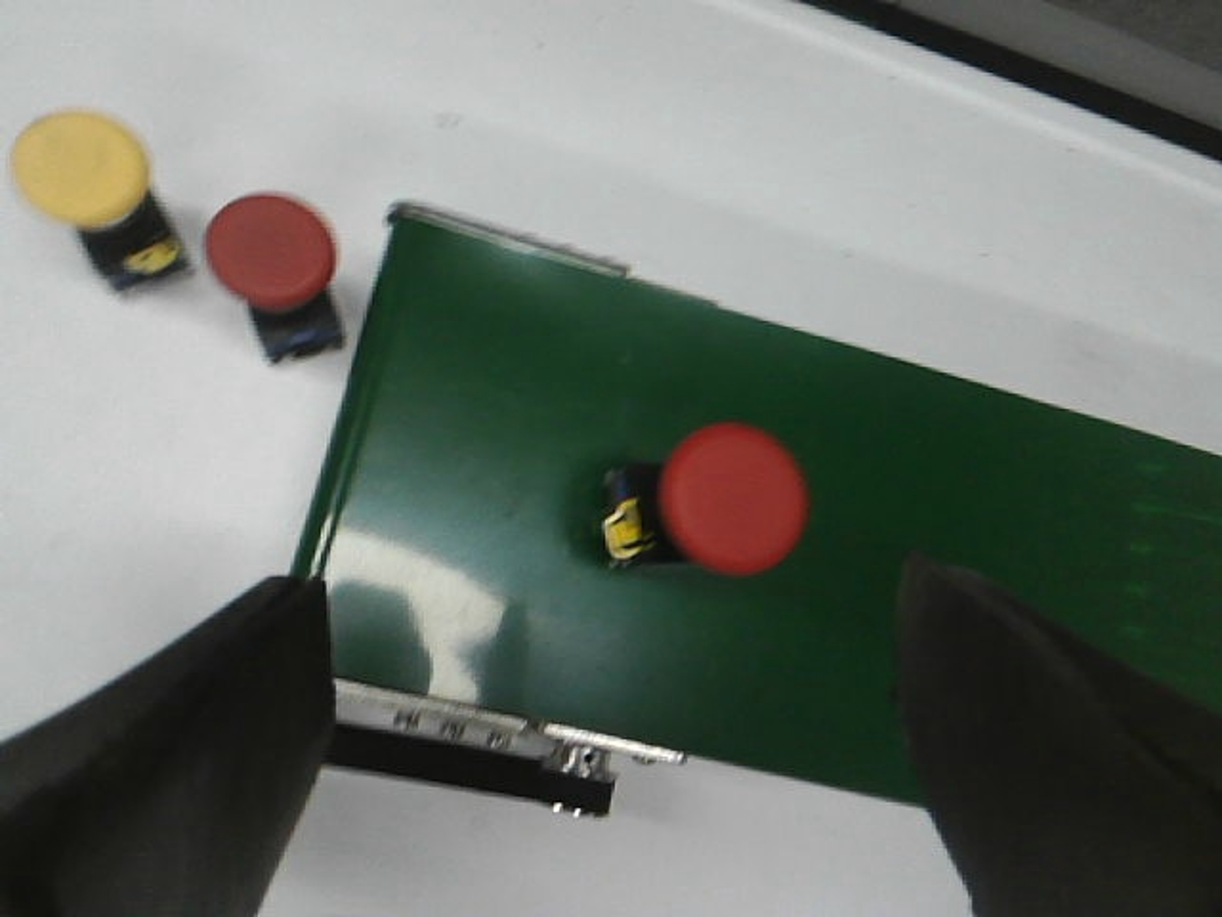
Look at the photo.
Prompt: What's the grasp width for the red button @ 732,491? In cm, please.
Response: Looks like 3.4 cm.

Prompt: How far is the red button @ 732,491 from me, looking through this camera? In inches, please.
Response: 8.4 in, roughly.

